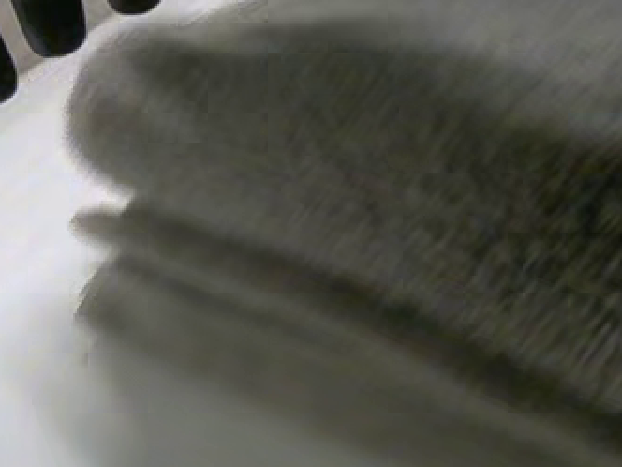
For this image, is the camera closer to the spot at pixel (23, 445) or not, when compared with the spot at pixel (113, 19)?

Yes

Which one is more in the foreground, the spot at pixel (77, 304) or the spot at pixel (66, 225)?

The spot at pixel (77, 304)

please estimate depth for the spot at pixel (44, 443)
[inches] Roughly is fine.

7 inches

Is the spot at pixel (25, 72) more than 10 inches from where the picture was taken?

Yes

